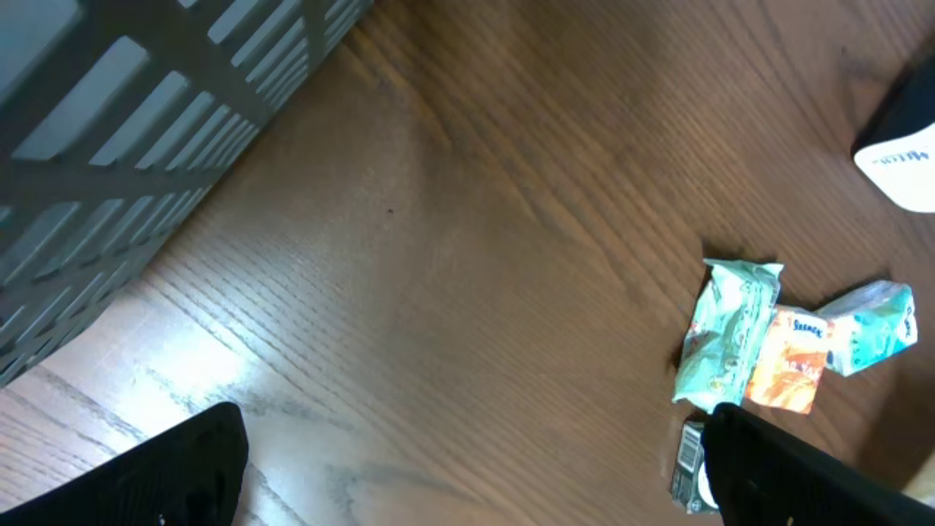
<question>If the robot turned its wrist camera as little as possible so that the orange packet seen at (794, 352) just slipped out of view, would it turn left or right?</question>
<answer>Left.</answer>
<question>Measuring x from the photo's centre, increasing to the left, is the orange packet seen at (794, 352)'s horizontal error negative or positive?</question>
<answer>Negative.</answer>
